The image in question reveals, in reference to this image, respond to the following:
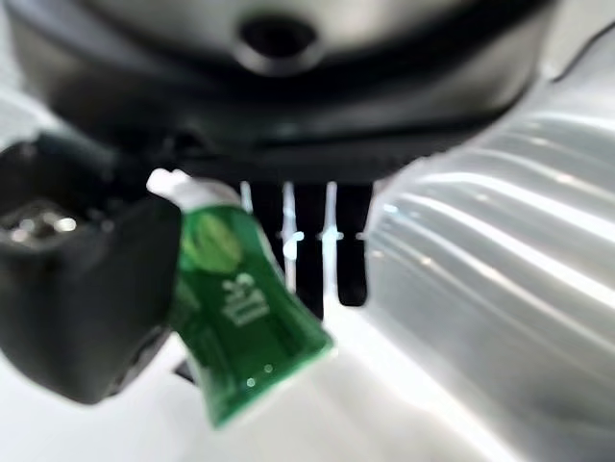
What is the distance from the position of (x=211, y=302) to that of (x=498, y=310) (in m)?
0.233

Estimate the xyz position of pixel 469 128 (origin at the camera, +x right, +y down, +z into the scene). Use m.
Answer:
(0.036, -0.025, 0.065)

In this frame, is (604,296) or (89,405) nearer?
(89,405)

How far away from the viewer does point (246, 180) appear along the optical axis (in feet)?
0.254

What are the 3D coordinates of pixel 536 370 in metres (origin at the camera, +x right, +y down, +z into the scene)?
(0.160, 0.089, 0.201)

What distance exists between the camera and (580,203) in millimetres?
205

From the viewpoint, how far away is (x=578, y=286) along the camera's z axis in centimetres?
19.7

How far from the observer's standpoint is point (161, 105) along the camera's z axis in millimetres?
55

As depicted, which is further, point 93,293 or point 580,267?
point 580,267

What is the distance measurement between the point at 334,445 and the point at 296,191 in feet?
0.841

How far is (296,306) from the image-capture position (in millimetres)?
77

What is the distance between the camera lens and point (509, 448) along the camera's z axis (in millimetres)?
197

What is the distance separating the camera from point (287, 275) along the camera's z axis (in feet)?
0.354

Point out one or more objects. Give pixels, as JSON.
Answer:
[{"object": "green bottle", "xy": [235, 328]}]

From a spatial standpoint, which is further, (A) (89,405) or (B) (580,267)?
(B) (580,267)

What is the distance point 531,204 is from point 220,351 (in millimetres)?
253

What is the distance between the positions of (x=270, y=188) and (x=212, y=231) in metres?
0.025

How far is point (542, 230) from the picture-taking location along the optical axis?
0.218 meters
